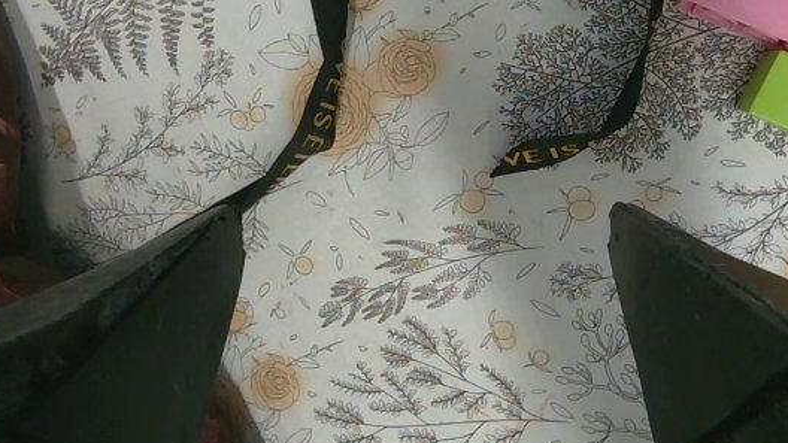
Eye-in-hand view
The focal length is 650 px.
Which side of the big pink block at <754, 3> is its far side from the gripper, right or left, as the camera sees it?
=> right
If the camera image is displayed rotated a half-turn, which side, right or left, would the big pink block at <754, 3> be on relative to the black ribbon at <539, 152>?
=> left
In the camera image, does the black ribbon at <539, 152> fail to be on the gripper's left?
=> yes
